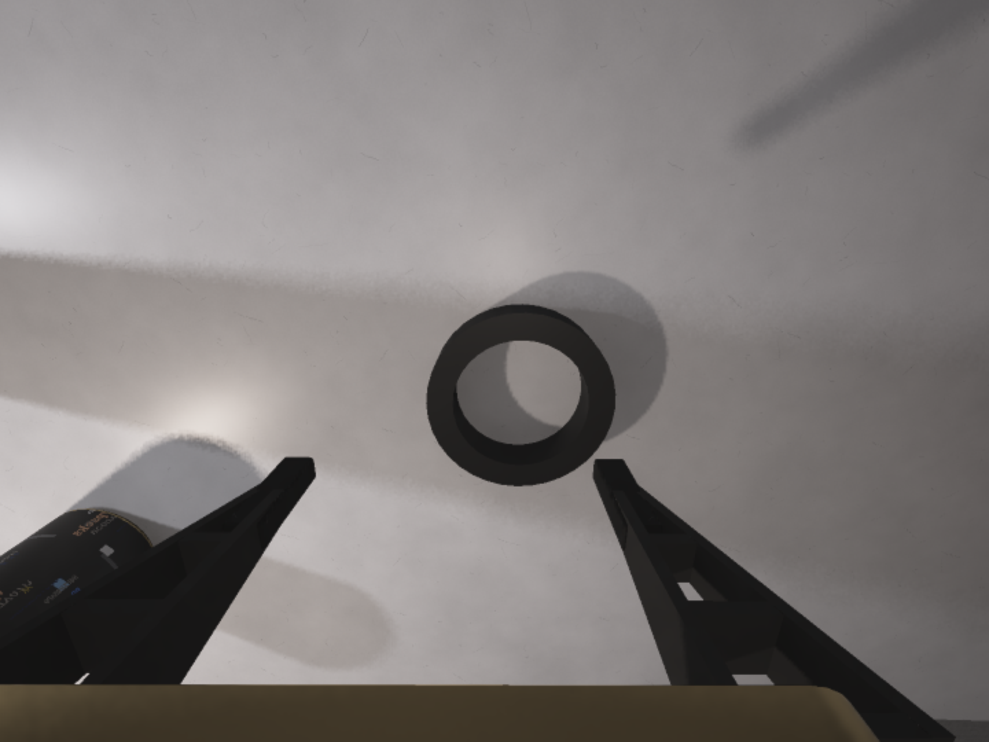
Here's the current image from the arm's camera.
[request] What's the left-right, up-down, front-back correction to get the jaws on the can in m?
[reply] Left: 0.24 m, then down: 0.11 m, then forward: 0.09 m.
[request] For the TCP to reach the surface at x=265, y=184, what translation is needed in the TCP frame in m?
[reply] Left: 0.11 m, then up: 0.10 m, then forward: 0.12 m.
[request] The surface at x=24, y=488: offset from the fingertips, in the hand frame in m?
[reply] Left: 0.31 m, then down: 0.09 m, then forward: 0.13 m.
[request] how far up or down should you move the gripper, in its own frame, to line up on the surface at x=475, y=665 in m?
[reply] Down: 0.26 m.
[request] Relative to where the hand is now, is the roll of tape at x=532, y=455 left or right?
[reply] Right.
